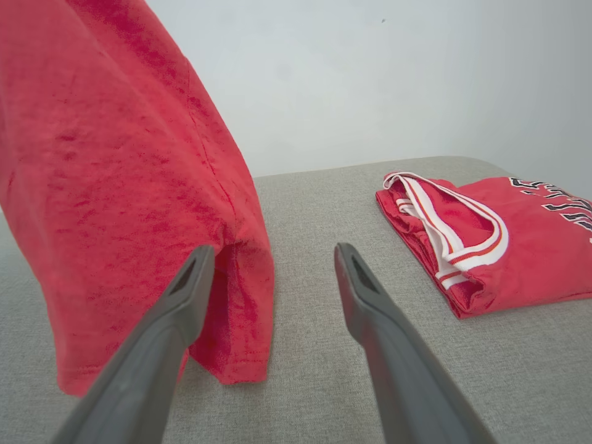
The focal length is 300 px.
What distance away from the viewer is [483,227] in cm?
25.8

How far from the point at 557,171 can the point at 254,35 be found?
28.64 inches

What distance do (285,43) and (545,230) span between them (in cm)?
50.3

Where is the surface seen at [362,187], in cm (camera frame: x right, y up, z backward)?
(8.7, 4.5, -39.6)

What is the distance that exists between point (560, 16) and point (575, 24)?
38 millimetres

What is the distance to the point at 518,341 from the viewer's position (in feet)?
0.625

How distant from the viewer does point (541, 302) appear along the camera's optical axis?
0.206 m

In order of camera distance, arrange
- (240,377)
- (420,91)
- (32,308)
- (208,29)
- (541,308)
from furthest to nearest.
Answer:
(420,91) → (208,29) → (32,308) → (541,308) → (240,377)

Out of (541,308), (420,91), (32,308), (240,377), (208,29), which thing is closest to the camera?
(240,377)

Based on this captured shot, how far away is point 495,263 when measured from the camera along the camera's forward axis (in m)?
0.209

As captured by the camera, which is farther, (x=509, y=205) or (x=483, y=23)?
(x=483, y=23)

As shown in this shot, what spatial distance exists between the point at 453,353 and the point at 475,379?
1.9 cm

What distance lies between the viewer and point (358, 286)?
8.7 centimetres

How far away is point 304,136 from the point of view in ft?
2.077

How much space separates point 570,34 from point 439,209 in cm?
58.2

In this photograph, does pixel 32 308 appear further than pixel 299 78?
No

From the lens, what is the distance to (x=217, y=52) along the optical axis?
553mm

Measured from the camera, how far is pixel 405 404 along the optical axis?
0.058m

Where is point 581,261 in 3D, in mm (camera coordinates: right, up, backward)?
(214, -29, -221)

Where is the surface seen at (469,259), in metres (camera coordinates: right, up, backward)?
(0.118, -0.026, -0.204)

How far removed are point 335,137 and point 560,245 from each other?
0.467m

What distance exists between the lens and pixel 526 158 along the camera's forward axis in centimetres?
68.2
